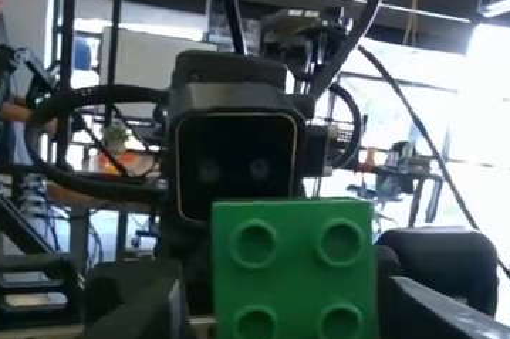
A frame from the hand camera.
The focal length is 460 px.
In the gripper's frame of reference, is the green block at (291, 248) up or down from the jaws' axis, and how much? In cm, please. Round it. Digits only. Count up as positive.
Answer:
2
